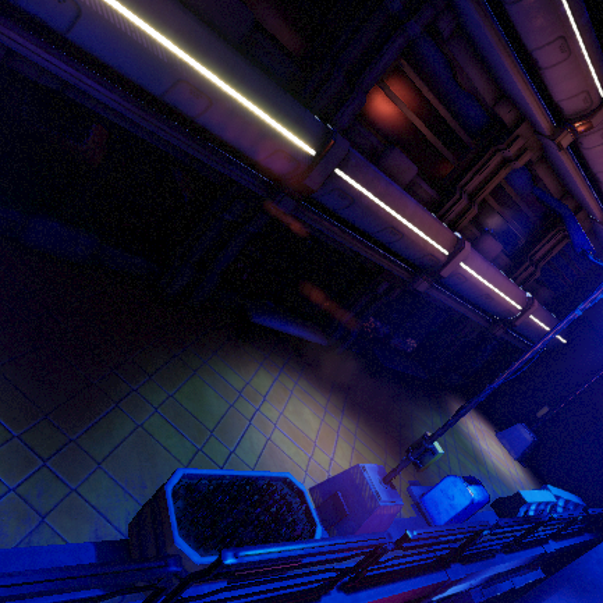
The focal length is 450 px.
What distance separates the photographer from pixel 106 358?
698cm

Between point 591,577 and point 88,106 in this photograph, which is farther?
point 591,577

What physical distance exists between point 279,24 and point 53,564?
25.4 ft

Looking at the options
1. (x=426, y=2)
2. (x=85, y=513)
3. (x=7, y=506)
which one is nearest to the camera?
(x=7, y=506)

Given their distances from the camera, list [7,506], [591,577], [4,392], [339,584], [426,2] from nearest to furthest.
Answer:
[7,506], [4,392], [339,584], [426,2], [591,577]

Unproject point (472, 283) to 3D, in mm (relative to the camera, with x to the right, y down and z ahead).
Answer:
(4659, -547, 12064)

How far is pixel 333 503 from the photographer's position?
7.54 m

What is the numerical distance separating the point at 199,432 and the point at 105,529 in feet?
7.01

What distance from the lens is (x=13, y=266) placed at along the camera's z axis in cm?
703

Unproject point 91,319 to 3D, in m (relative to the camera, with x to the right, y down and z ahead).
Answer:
(-3.42, 0.26, 7.36)

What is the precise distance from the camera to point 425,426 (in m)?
13.5

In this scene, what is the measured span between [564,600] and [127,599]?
37.7 feet

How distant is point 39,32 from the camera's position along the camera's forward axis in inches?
206

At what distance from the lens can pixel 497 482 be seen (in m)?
14.0

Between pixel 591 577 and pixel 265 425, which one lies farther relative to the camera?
pixel 591 577

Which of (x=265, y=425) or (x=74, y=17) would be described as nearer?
(x=74, y=17)

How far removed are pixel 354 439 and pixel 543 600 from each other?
6845 mm

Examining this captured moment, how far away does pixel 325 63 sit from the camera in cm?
728

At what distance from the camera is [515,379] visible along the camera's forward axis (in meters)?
18.6

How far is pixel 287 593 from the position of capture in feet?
18.5

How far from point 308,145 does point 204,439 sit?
197 inches

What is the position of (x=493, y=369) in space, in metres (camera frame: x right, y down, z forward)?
(8.06, 2.75, 18.97)

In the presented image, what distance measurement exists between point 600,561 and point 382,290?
850cm
